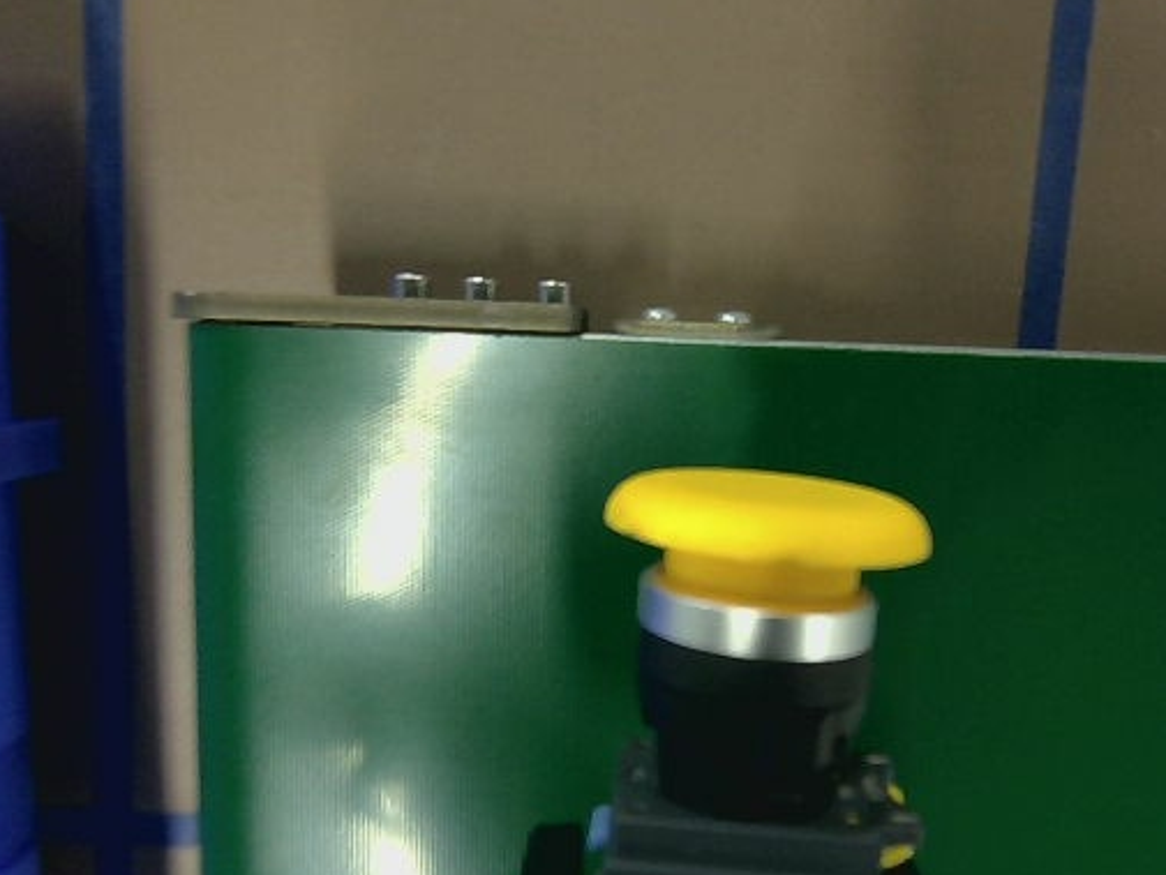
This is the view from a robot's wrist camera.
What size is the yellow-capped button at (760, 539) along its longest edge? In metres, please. Roughly 0.040m.
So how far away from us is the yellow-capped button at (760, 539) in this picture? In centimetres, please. Roughly 12.2cm.
